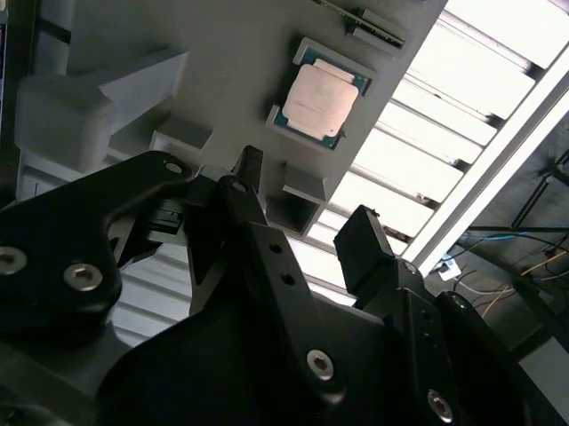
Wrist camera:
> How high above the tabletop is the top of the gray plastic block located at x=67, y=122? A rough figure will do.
roughly 14 cm
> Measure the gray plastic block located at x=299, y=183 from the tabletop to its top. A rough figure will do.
roughly 4 cm
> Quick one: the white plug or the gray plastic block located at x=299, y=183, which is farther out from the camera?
the white plug
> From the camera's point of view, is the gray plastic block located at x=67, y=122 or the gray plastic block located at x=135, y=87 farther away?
the gray plastic block located at x=135, y=87
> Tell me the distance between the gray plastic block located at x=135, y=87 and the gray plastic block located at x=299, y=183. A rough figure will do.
roughly 13 cm
